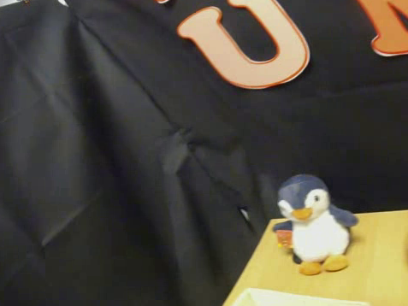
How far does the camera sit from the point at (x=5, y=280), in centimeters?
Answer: Around 52.9 cm
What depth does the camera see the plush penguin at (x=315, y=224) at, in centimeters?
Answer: Around 50.1 cm
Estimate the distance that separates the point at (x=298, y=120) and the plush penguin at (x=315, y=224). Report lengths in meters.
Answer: Around 0.340 m
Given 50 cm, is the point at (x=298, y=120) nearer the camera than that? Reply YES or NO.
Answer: NO
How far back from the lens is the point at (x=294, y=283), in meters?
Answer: Around 0.522 m
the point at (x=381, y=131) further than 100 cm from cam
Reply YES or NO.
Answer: NO
